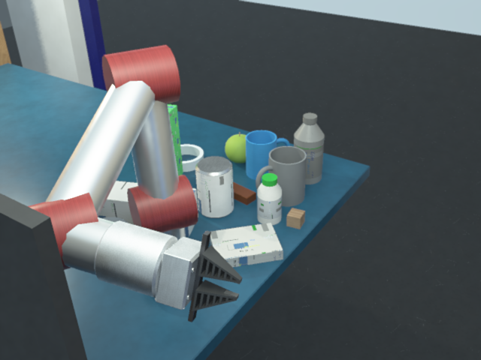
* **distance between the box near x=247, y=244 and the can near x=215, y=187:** 14 centimeters
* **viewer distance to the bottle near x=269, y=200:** 106 centimeters
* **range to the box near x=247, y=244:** 101 centimeters
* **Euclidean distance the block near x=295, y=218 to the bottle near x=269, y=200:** 6 centimeters
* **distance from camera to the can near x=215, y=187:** 107 centimeters
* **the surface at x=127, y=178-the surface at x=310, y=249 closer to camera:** the surface at x=127, y=178
